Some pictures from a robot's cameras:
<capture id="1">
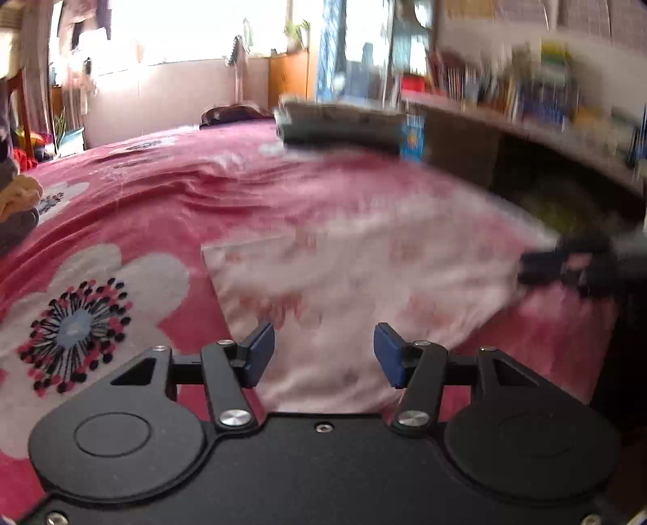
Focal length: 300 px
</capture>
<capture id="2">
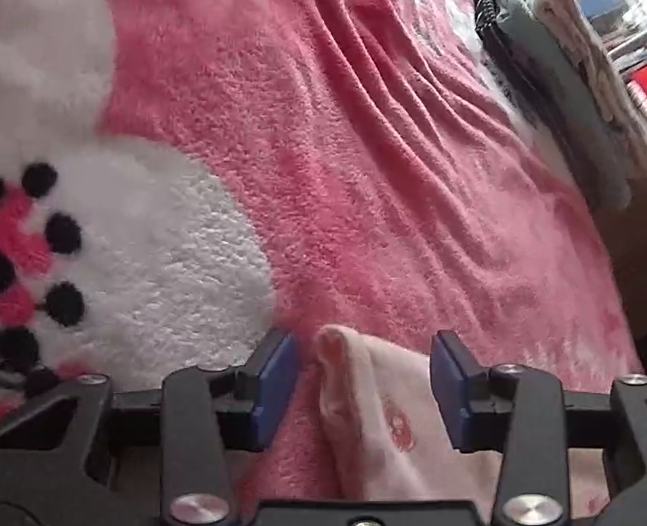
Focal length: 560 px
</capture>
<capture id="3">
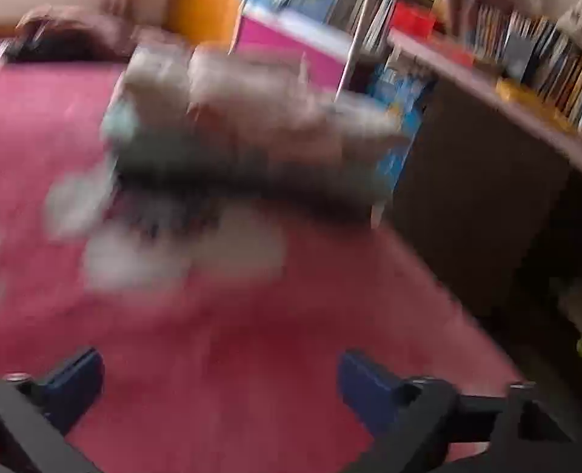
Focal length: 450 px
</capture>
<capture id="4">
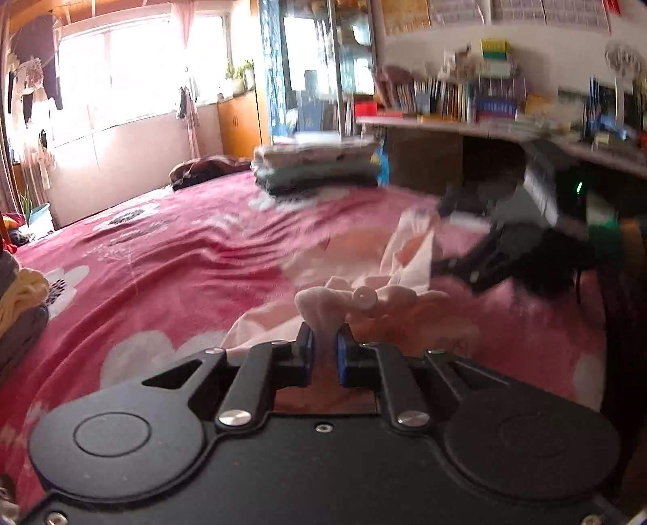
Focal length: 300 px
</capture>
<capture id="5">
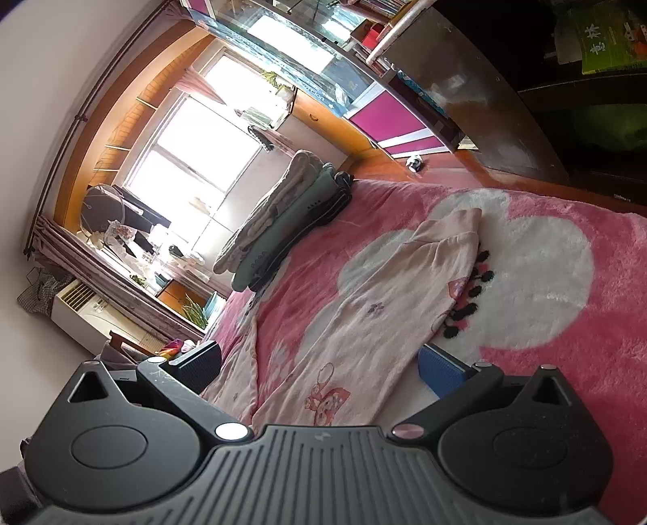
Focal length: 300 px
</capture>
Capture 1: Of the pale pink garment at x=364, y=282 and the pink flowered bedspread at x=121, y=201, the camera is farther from the pink flowered bedspread.
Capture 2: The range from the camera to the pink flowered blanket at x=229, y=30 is 19.0 cm.
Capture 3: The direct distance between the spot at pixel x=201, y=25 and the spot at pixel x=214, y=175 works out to 249.6 cm.
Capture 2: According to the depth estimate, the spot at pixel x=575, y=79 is 53.5 cm from the camera.
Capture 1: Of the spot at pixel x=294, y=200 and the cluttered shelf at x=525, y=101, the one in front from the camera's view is the spot at pixel x=294, y=200.
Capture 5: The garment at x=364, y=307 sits 21.7 cm from the camera.
